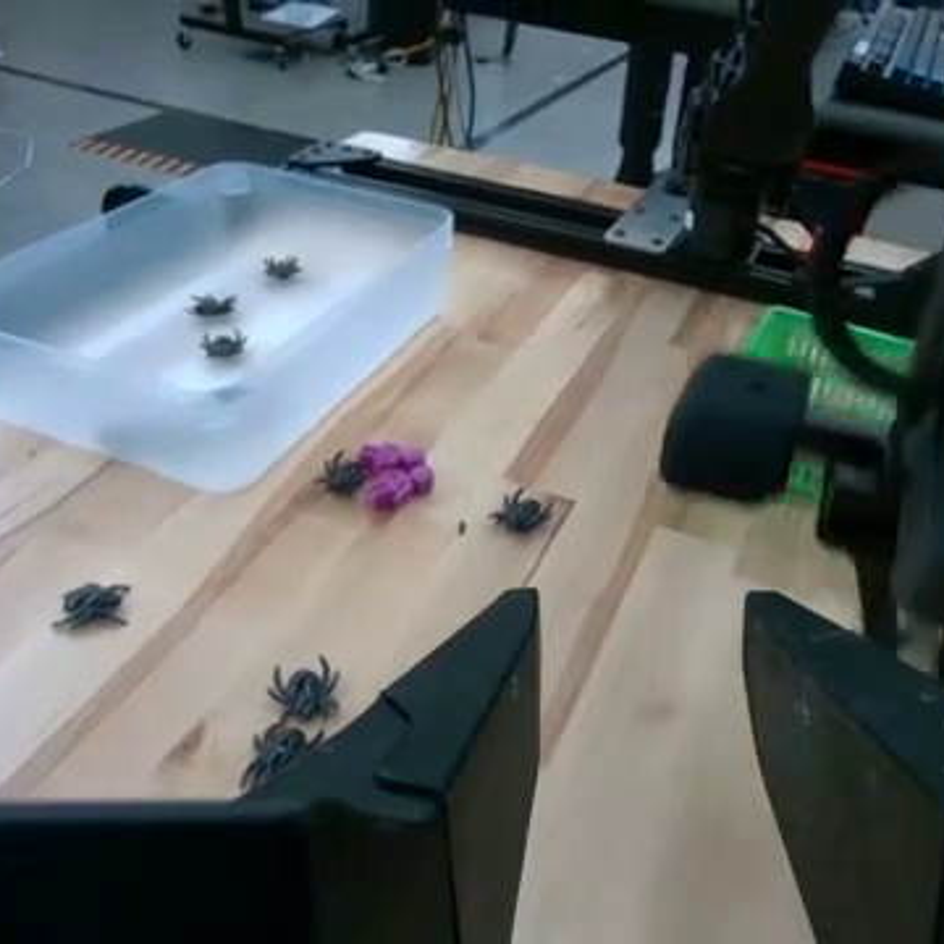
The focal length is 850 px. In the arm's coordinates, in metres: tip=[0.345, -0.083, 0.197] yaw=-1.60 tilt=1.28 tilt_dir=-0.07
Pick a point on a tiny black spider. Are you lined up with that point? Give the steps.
Tiny black spider: pixel (342, 475)
Where the gripper would land, going straight down: below the image
Error right in the image: about -0.102 m
Error up in the image: about 0.274 m
Image right, in the arm's axes = (cos(yaw), sin(yaw)) = (cos(-1.60), sin(-1.60)) = (-0.029, -1.000)
Image up, in the arm's axes = (-sin(yaw), cos(yaw)) = (1.000, -0.029)
Move = error right * image right + error up * image up = -0.102 * (-0.029, -1.000) + 0.274 * (1.000, -0.029) = (0.277, 0.094) m
Target = tip + move = (0.345, -0.083) + (0.277, 0.094) = (0.622, 0.011) m
Distance to move = sqrt(0.277^2 + 0.094^2) = 0.293 m
Lined up (within 0.02 m)? 0.293 >= 0.02, so no
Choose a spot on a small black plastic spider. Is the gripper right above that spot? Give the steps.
Small black plastic spider: pixel (523, 512)
Where the gripper would land, going straight down: below the image
Error right in the image: about -0.009 m
Error up in the image: about 0.257 m
Image right, in the arm's axes = (cos(yaw), sin(yaw)) = (cos(-1.60), sin(-1.60)) = (-0.029, -1.000)
Image up, in the arm's axes = (-sin(yaw), cos(yaw)) = (1.000, -0.029)
Move = error right * image right + error up * image up = -0.009 * (-0.029, -1.000) + 0.257 * (1.000, -0.029) = (0.257, 0.002) m
Target = tip + move = (0.345, -0.083) + (0.257, 0.002) = (0.602, -0.081) m
Distance to move = sqrt(0.257^2 + 0.002^2) = 0.257 m
Lined up (within 0.02 m)? 0.257 >= 0.02, so no
